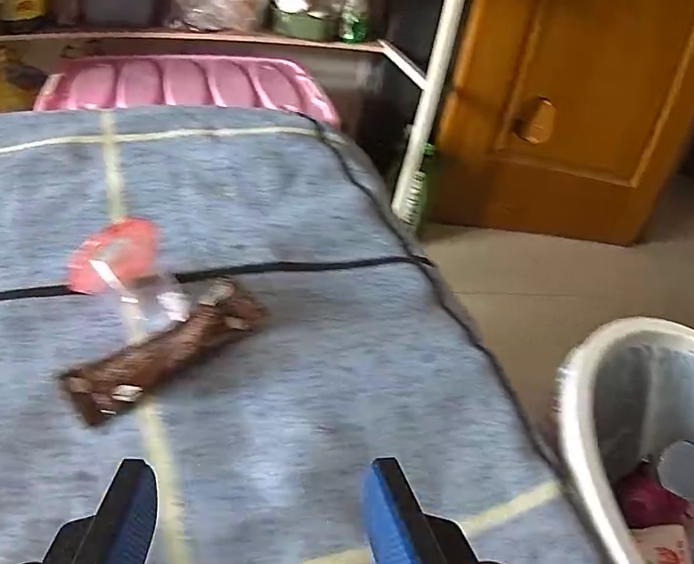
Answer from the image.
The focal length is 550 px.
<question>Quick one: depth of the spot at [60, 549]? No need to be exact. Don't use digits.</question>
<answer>seven centimetres</answer>
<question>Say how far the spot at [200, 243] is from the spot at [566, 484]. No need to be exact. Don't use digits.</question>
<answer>twenty-two centimetres</answer>
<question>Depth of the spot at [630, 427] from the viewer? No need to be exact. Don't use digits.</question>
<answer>thirty-seven centimetres</answer>
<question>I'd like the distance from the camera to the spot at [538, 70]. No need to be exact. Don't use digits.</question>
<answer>one hundred seventeen centimetres</answer>
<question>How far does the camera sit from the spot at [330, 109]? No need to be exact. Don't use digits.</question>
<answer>ninety-eight centimetres</answer>
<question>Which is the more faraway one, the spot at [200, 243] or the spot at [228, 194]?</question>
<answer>the spot at [228, 194]</answer>
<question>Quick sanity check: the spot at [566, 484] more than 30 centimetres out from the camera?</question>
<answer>no</answer>
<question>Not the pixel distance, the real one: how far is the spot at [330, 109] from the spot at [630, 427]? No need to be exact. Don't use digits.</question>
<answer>seventy-eight centimetres</answer>
